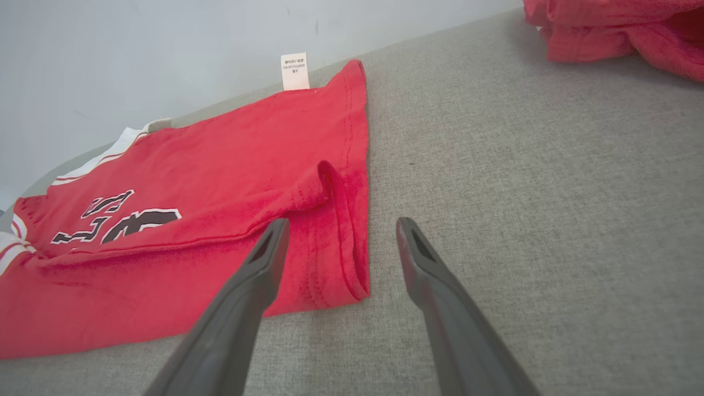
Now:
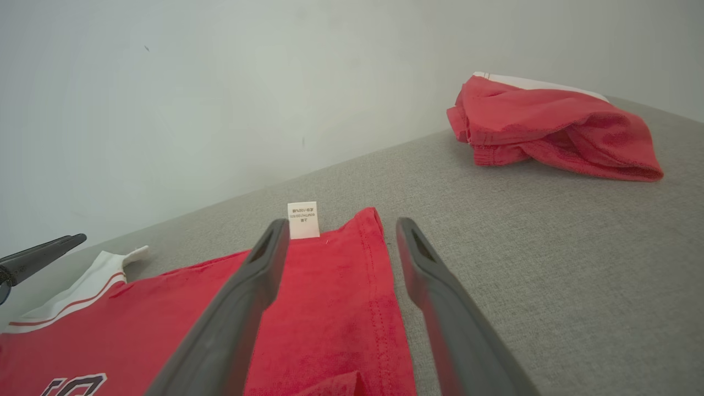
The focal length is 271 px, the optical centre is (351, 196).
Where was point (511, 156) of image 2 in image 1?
[606, 47]
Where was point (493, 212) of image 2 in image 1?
[565, 129]
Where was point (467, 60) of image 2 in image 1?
out of view
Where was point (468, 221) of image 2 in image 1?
[527, 140]
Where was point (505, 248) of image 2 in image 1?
[576, 183]
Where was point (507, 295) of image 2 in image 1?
[571, 249]
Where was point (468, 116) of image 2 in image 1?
out of view
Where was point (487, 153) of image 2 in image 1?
[571, 40]
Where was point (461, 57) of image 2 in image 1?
out of view
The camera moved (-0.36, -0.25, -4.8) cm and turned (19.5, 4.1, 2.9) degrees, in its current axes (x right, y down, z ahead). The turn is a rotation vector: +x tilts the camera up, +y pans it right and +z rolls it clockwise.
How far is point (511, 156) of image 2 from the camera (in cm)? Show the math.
In image 1: (606, 47)
Lens distortion: too large to triangulate
Estimated depth: about 22.2 cm
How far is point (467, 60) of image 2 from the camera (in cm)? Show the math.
In image 1: out of view, so can't triangulate
Estimated depth: about 43.9 cm
